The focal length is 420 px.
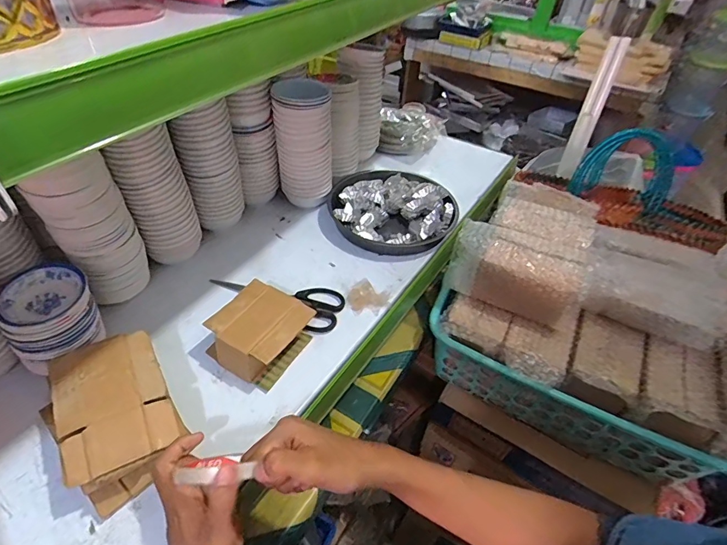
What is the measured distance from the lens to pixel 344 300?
59.4 cm

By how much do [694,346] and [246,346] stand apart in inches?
23.54

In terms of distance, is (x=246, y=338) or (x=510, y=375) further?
(x=510, y=375)

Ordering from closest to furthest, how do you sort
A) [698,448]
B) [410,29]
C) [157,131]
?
[157,131] → [698,448] → [410,29]

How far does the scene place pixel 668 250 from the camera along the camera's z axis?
0.709 m

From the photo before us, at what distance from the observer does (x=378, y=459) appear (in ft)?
1.192

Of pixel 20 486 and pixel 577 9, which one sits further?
pixel 577 9

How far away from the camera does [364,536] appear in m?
0.996

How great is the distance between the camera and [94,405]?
388mm

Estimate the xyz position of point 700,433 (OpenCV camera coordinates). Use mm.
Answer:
(407, 196, 551)

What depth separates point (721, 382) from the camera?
0.580m

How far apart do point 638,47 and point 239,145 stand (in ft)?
6.761

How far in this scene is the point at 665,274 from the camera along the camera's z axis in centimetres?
66.9

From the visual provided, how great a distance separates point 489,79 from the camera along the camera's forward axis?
7.515 feet

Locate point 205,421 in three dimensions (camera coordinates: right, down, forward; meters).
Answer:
(-0.176, 0.164, 0.455)

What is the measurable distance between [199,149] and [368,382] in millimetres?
423

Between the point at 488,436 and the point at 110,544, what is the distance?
1.871 feet

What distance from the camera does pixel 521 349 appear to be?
622 millimetres

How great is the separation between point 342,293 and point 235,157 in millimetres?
269

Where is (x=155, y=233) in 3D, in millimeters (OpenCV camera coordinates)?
(-288, -54, 563)

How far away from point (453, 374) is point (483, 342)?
5.06 inches

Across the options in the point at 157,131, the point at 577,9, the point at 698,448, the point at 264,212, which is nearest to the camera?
the point at 157,131

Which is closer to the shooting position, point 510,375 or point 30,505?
point 30,505
